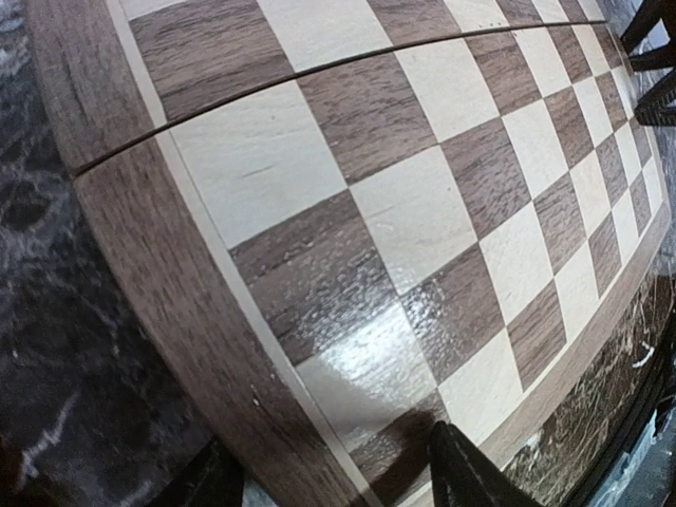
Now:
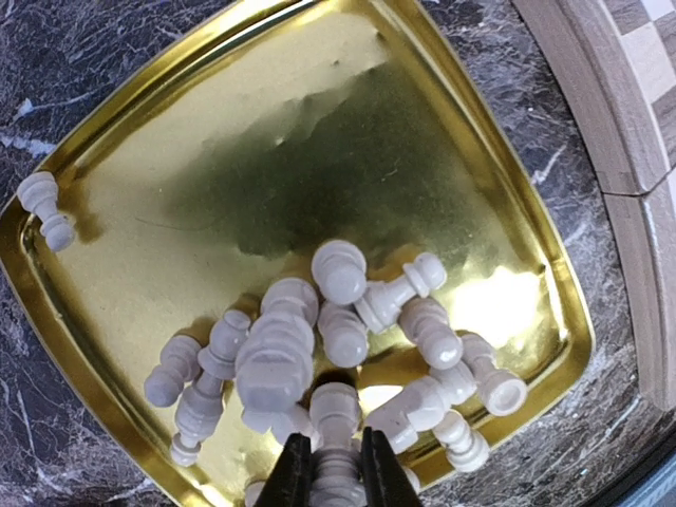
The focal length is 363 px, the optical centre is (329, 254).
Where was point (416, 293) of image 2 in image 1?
out of view
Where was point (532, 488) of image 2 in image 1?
out of view
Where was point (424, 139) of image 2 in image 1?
out of view
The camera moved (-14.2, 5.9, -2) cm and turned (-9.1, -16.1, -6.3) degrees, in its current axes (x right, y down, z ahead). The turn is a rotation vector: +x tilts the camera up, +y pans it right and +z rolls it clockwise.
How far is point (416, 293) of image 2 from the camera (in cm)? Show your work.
In image 1: out of view, so can't triangulate
Depth by eye ≈ 11.0 cm
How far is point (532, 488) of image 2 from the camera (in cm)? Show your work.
In image 1: out of view, so can't triangulate
Depth by eye ≈ 16.1 cm
